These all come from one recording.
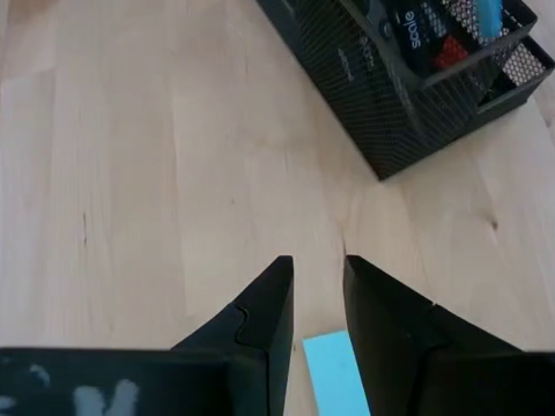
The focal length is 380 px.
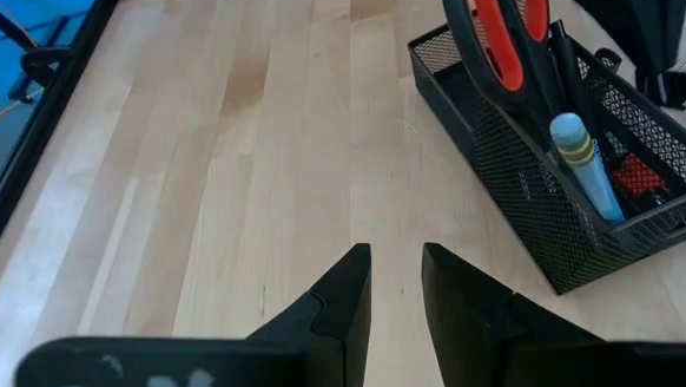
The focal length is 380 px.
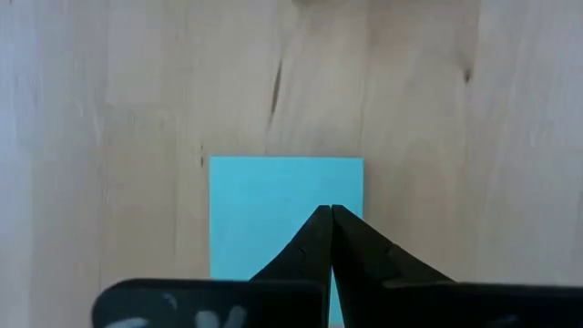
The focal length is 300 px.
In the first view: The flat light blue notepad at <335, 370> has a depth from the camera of 19.0 cm.
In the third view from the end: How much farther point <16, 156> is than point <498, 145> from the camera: 4.1 cm.
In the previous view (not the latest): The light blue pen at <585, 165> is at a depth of 15.3 cm.
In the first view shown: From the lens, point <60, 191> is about 25.3 cm away.
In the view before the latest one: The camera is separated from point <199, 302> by 28.8 cm.
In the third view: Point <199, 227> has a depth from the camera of 14.8 cm.
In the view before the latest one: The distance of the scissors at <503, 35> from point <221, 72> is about 33.5 cm.
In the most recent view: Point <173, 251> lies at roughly 15.1 cm from the camera.
